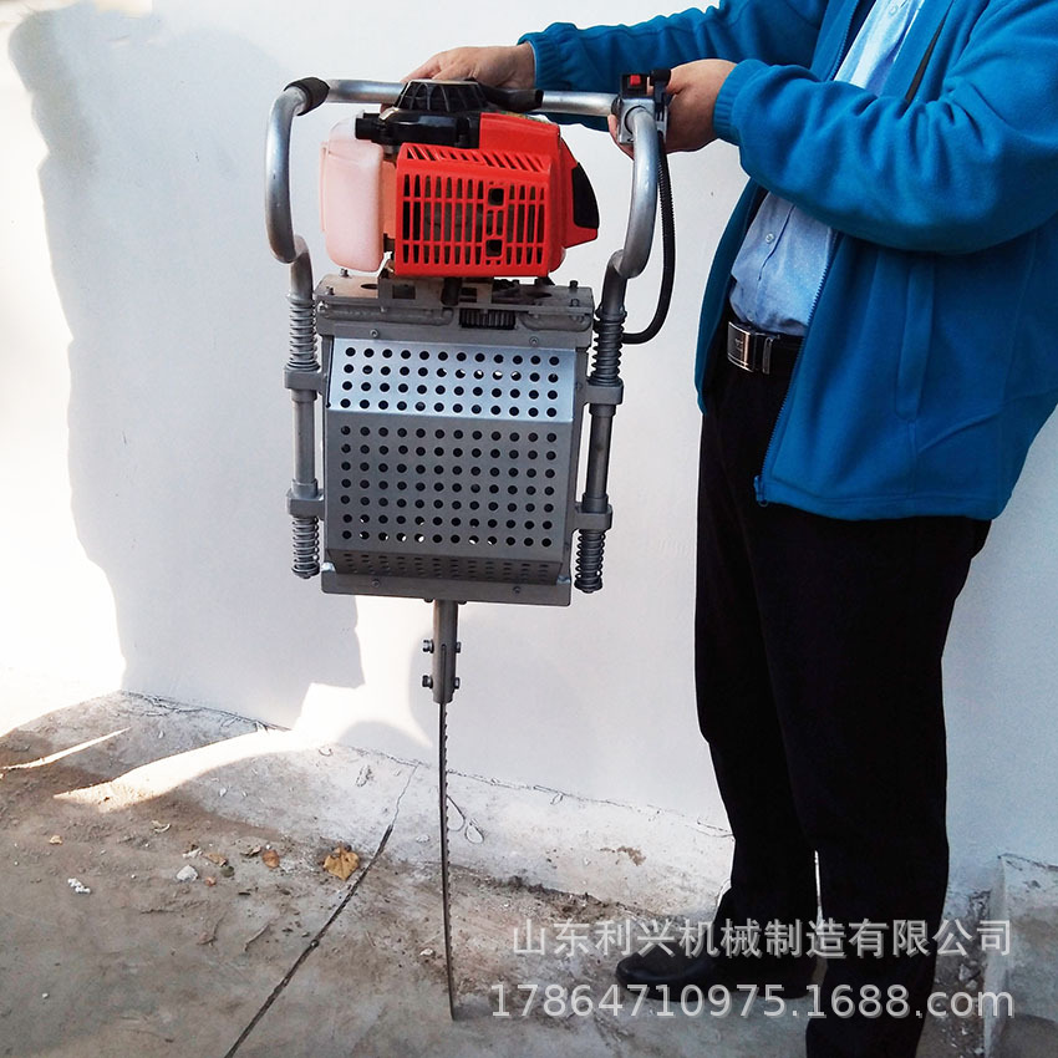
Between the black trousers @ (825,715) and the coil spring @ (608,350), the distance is two feet.
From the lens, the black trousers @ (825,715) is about eight feet away.
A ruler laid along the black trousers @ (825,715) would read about three feet.
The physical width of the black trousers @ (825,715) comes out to one foot.
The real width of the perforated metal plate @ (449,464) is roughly one foot.
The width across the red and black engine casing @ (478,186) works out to one foot.
